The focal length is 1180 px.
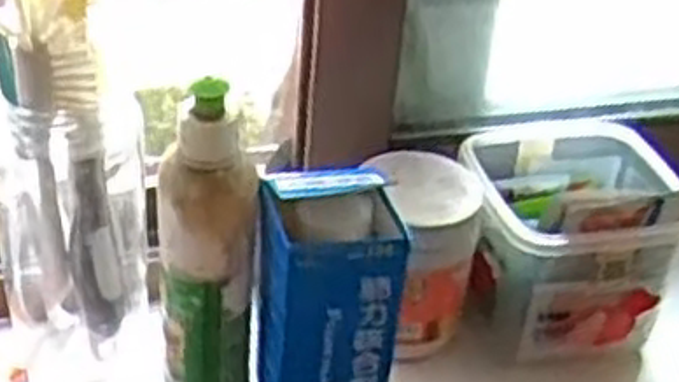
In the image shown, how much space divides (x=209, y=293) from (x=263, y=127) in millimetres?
192

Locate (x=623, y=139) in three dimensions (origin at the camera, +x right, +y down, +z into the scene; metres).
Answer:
(0.153, -0.027, 0.661)

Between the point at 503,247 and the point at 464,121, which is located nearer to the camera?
the point at 503,247

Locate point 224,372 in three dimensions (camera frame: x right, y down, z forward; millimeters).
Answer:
(-55, 87, 559)

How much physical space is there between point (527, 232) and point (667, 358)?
8.59 inches

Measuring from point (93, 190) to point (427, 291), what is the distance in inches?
7.02

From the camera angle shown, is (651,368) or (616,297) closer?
(616,297)

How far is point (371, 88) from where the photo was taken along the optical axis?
618 millimetres

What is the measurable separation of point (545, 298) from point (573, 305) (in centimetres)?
1.4

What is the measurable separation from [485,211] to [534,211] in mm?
26

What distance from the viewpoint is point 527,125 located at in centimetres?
66.1

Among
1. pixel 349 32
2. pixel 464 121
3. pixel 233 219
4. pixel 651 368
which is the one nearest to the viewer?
pixel 233 219

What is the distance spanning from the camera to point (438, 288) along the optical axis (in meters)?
0.607

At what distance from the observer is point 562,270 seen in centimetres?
59.5

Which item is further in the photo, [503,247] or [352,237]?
[503,247]

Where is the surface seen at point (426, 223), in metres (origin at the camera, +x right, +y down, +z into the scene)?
(0.042, 0.016, 0.587)

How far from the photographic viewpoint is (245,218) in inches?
20.35

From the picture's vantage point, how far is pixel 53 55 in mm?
480

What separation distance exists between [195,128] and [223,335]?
0.333 feet

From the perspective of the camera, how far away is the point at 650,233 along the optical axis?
0.596m

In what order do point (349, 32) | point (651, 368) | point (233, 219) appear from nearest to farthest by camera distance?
point (233, 219) → point (349, 32) → point (651, 368)

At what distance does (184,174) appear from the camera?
1.657ft

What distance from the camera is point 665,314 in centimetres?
76.3
